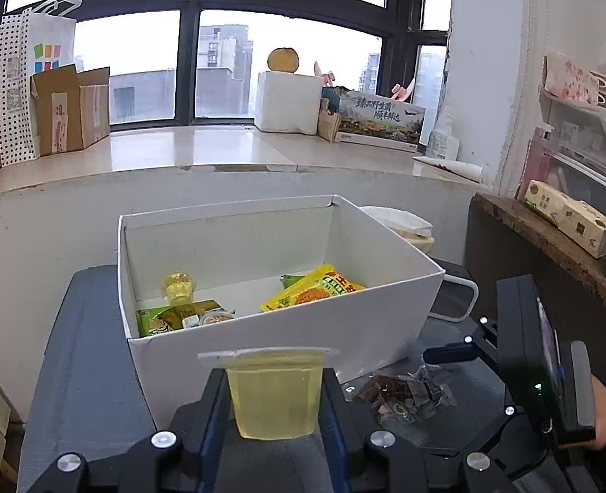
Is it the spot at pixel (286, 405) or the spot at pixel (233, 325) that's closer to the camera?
It looks like the spot at pixel (286, 405) is nearer.
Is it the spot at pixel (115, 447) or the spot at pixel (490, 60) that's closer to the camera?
It looks like the spot at pixel (115, 447) is nearer.
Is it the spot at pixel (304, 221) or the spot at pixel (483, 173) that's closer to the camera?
It looks like the spot at pixel (304, 221) is nearer.
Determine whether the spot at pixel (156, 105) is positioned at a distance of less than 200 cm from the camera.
yes
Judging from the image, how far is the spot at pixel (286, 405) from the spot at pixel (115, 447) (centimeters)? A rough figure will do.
About 21 cm.
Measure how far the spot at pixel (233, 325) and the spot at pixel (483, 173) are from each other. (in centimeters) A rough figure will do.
approx 82 cm
